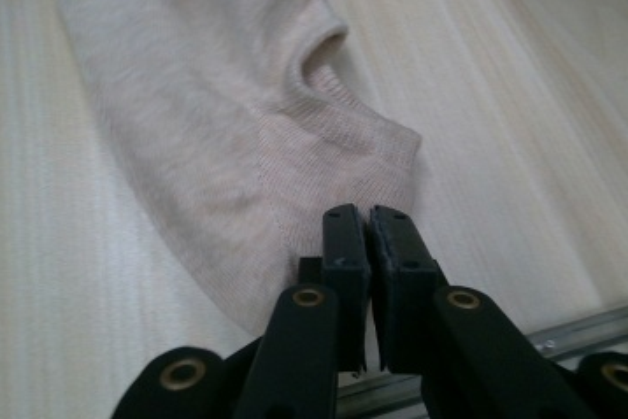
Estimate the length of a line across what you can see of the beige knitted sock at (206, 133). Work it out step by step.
Real span ≈ 8.2 cm
Edge pixels: (131, 184), (339, 44)
Span in the image = √((339 − 131)² + (184 − 44)²) = 251 px
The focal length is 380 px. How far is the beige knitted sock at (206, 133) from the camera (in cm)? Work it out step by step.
Distance = focal length × real span ÷ span in the image = 380 × 8.2 ÷ 251 = 12.4 cm
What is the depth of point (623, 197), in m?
0.125
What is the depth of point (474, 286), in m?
0.113
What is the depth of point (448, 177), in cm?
12.5
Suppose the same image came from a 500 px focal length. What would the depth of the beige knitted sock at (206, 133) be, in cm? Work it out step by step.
Distance = focal length × real span ÷ span in the image = 500 × 8.2 ÷ 251 = 16.3 cm
